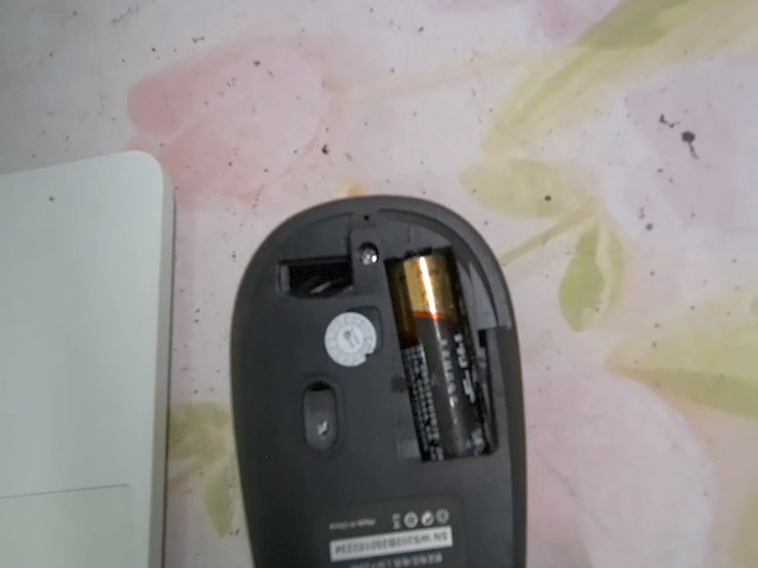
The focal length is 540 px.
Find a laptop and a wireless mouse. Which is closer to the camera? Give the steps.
Laptop: at (13, 317), depth ~ 14.3 cm
Wireless mouse: at (380, 449), depth ~ 10.5 cm
Comparison: 10.5 < 14.3
Closer to the camera: wireless mouse
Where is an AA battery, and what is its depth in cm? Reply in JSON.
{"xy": [443, 350], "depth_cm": 11.0}
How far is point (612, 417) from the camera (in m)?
0.128
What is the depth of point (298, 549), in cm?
10.1
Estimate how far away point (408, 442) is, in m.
0.105
